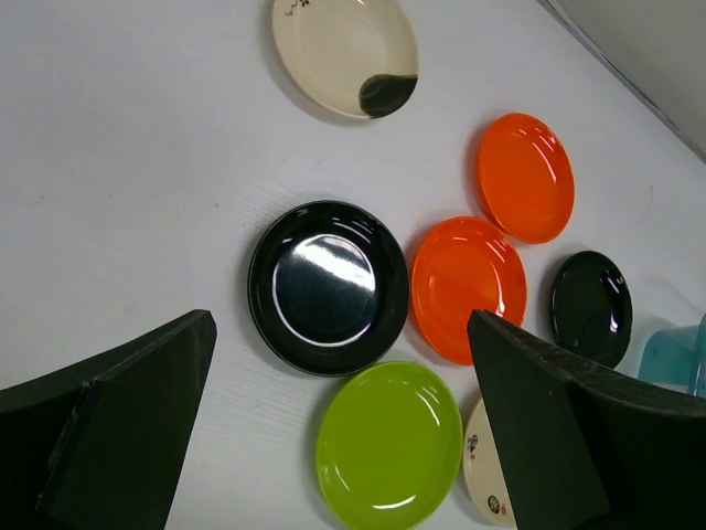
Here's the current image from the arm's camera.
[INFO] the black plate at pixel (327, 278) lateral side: Left
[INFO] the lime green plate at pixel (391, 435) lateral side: Right
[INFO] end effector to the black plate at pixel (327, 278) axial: 152 mm
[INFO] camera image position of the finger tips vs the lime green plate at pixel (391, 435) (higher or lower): Higher
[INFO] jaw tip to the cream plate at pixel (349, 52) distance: 342 mm
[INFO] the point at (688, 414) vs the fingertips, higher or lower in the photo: Lower
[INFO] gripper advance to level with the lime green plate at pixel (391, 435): 49 mm
